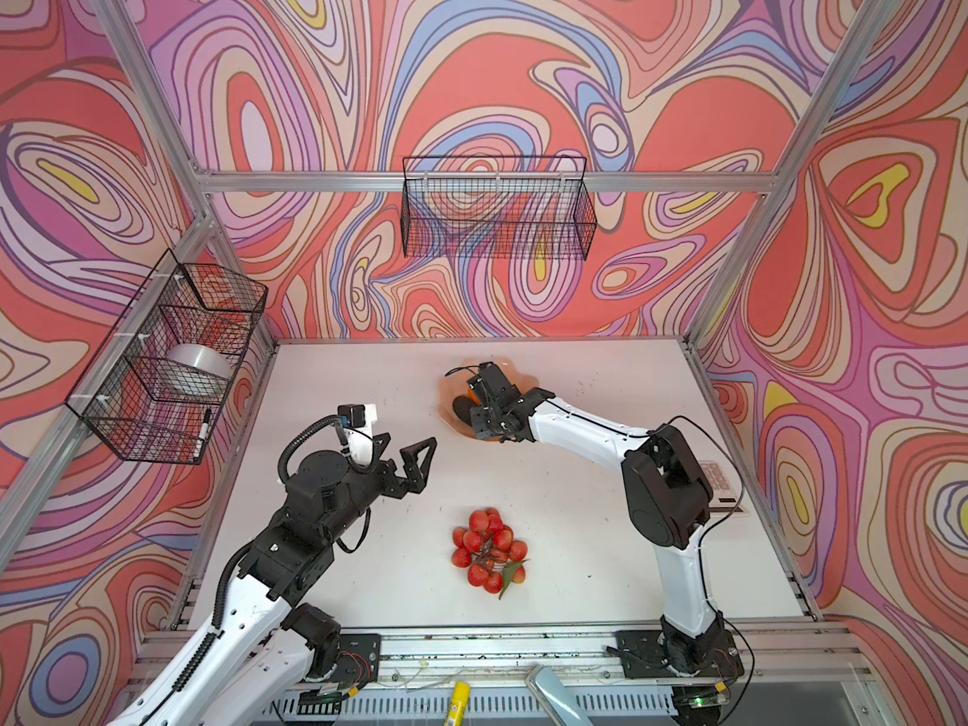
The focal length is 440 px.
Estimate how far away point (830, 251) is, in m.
0.809
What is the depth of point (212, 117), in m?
0.842
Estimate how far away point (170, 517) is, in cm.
85.3
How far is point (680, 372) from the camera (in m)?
1.184
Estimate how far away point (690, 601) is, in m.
0.605
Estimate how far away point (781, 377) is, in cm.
93.0
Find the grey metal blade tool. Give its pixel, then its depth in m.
(544, 680), 0.683 m
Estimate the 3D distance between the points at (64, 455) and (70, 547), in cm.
14.2
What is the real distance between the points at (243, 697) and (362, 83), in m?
0.977
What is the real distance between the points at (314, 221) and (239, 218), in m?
0.163
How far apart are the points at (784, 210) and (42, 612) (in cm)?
145.6
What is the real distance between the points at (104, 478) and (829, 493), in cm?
123.7
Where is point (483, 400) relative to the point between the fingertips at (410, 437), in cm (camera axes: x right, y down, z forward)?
12.0, -5.8, 6.7
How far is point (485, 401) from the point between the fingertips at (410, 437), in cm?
15.1
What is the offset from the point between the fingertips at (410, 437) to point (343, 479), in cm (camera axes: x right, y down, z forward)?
-5.8, 2.6, -18.9
